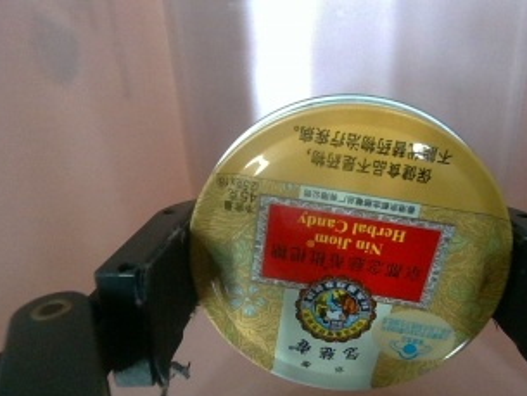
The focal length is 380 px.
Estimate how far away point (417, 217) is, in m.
0.08
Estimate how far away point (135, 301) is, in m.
0.07
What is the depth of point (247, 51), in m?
0.15
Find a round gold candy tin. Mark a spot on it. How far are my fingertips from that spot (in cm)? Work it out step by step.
Where the fingertips would meet: pixel (331, 229), depth ≈ 11.2 cm
Round gold candy tin: pixel (351, 225), depth ≈ 7.7 cm
Forward = object depth - fingertip depth = 7.7 - 11.2 = -3.5 cm
Right of the fingertips ≈ 0.1 cm
Down from the fingertips ≈ -0.3 cm
Straight-line distance = √(forward² + right² + down²) = √((-3.5)² + 0.1² + (-0.3)²) = 3.5 cm
